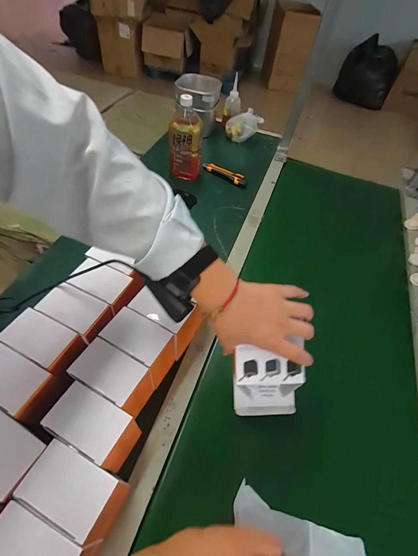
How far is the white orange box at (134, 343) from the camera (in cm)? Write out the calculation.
Opposite edges: (114, 316), (171, 368)
Physical size across the view ≈ 12.8 cm
Apparent size = sqrt((171 - 114)^2 + (368 - 316)^2) = 77 px
Focal length ≈ 290 px
Depth = focal length * physical size / apparent size = 290 * 12.8 / 77 = 48.2 cm
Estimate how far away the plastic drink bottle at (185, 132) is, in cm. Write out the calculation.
Opposite edges: (185, 94), (185, 180)
Physical size across the view ≈ 24.7 cm
Apparent size = 180 - 94 = 86 px
Depth = focal length * physical size / apparent size = 290 * 24.7 / 86 = 83.3 cm
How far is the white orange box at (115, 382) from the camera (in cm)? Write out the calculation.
Opposite edges: (81, 353), (149, 398)
Physical size across the view ≈ 12.8 cm
Apparent size = sqrt((149 - 81)^2 + (398 - 353)^2) = 82 px
Depth = focal length * physical size / apparent size = 290 * 12.8 / 82 = 45.3 cm
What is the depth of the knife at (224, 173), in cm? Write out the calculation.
Opposite edges: (204, 164), (246, 184)
Physical size across the view ≈ 14.6 cm
Apparent size = sqrt((246 - 204)^2 + (184 - 164)^2) = 47 px
Depth = focal length * physical size / apparent size = 290 * 14.6 / 47 = 90.1 cm
